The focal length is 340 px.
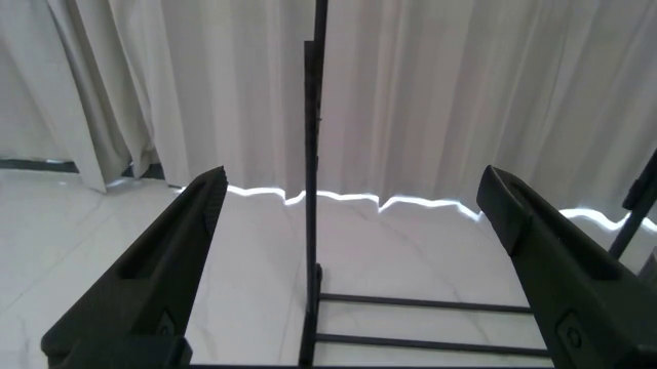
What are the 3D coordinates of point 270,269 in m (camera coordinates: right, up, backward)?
(-0.190, -0.279, -1.127)

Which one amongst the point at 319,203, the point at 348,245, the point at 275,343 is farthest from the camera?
the point at 319,203

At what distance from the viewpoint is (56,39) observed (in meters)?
1.216

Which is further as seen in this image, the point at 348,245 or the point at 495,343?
the point at 348,245

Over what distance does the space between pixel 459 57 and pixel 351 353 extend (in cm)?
104.9

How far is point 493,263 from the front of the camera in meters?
1.188

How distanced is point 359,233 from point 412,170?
380 millimetres

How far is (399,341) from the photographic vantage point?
2.936ft

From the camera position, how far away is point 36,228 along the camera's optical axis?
1.253 metres

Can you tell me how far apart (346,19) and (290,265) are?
887 mm

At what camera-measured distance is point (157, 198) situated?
1.464 m

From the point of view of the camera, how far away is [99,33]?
1238 mm

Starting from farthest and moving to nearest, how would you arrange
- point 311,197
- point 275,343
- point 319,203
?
point 319,203, point 275,343, point 311,197

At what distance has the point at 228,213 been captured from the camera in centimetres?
137.8

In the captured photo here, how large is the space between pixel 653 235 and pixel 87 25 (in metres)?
2.387

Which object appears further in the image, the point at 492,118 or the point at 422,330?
the point at 492,118

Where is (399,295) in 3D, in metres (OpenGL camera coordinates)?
(0.231, -0.343, -1.047)

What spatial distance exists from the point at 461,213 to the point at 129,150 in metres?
1.511

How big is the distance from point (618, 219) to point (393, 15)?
4.244 ft

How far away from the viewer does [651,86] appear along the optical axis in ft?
3.917

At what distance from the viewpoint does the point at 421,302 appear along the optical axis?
1010 millimetres

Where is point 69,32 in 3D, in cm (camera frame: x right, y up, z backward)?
(-95.3, 57.5, -121.4)
